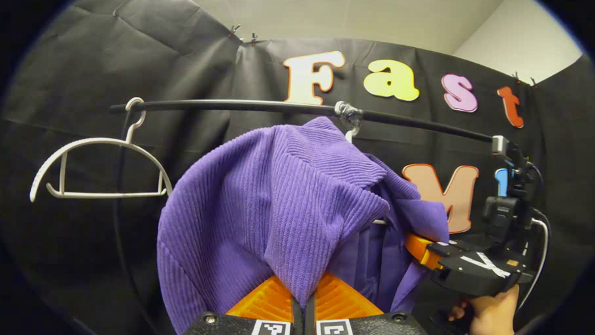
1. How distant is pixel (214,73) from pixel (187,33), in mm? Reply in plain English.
Straight-line distance, pixel (187,33) to pixel (214,73): 235 mm.
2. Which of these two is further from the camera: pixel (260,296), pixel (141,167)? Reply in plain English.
Comparing pixel (141,167) and pixel (260,296), the more distant object is pixel (141,167).
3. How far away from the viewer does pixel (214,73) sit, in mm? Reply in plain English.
Measured from the camera, pixel (214,73) is 725 mm away.
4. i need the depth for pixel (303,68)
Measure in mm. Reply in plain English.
The camera sees pixel (303,68) at a depth of 788 mm.
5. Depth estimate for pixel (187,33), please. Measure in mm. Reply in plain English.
From the viewpoint of this photo, pixel (187,33) is 534 mm away.
